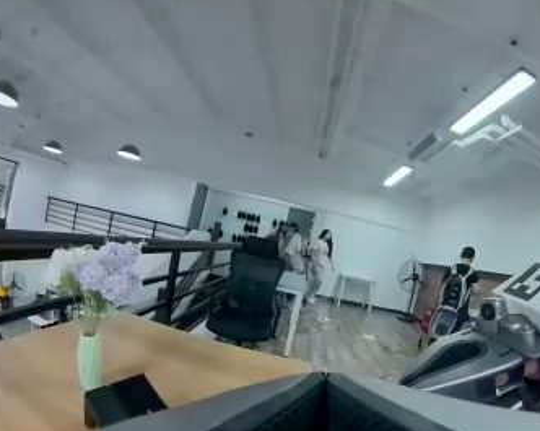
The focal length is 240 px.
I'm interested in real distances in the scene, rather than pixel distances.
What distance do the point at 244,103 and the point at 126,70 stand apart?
7.114 feet

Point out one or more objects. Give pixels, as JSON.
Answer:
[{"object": "white arched ceiling", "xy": [296, 20]}]

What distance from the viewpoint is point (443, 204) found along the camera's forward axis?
452.0 centimetres

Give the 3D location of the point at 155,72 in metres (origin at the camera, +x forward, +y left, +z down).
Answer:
(3.925, 1.976, -2.411)

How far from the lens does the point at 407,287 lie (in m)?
4.91

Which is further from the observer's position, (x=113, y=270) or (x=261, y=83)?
(x=261, y=83)

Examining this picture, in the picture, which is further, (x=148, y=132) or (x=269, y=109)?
(x=148, y=132)

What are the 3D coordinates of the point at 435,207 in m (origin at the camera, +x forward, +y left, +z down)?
(4.810, -3.701, -0.295)

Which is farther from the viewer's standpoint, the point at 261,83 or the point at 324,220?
the point at 324,220

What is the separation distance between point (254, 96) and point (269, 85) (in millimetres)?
472

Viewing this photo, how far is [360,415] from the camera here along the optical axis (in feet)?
0.21

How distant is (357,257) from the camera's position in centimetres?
530.8

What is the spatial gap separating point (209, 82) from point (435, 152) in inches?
145.28

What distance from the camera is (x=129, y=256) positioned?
1.541 feet

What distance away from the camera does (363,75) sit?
2868 mm

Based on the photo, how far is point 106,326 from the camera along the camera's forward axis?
727 millimetres

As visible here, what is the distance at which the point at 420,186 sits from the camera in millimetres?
4948

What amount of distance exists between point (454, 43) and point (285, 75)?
223.3cm
